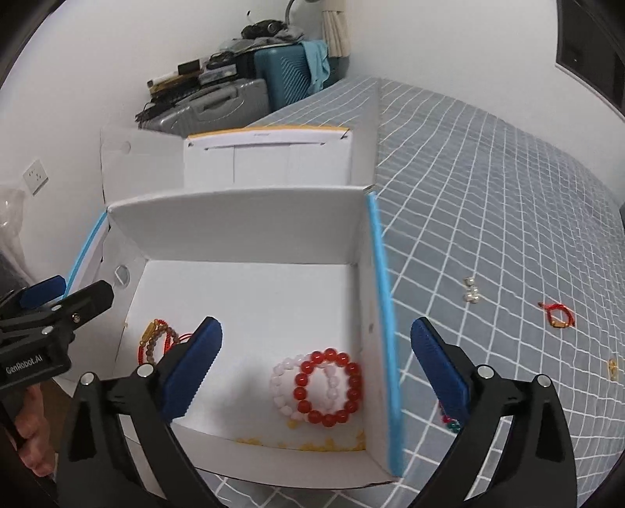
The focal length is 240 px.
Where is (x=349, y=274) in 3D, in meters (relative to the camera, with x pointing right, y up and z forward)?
(0.038, -0.025, 0.297)

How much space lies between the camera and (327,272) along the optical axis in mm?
300

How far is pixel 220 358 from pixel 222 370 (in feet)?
0.047

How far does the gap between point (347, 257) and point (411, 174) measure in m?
0.298

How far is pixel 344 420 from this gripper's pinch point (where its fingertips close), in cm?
13.8

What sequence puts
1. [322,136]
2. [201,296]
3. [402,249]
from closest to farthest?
[201,296] → [402,249] → [322,136]

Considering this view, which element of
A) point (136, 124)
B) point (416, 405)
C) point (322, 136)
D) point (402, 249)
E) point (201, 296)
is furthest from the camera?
point (136, 124)

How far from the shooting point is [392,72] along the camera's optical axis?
846 millimetres

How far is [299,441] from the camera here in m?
0.181

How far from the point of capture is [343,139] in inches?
16.13

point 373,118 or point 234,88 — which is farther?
point 234,88

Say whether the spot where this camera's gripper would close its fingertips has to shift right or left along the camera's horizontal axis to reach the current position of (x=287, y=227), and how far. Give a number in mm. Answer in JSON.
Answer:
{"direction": "left", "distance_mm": 35}

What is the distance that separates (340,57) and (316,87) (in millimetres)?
311

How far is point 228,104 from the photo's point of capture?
2.076 ft

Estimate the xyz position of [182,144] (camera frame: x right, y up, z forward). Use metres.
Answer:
(-0.283, 0.228, 0.403)

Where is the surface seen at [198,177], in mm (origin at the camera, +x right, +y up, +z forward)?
(-245, 157, 430)

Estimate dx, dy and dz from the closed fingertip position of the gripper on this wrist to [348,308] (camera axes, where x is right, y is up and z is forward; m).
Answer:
(0.033, -0.025, 0.140)

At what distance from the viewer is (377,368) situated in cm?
14.8

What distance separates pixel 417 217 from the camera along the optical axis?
0.373 meters

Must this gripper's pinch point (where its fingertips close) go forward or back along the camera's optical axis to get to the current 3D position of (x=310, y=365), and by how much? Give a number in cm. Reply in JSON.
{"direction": "forward", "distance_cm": 8.6}

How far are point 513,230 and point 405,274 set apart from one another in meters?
0.289

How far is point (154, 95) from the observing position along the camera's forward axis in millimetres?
549

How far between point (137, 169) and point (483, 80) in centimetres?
118.8

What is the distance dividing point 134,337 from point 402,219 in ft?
1.445

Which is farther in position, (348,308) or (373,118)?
(348,308)

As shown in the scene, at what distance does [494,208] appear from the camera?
39.9 cm

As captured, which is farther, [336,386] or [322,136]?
[322,136]
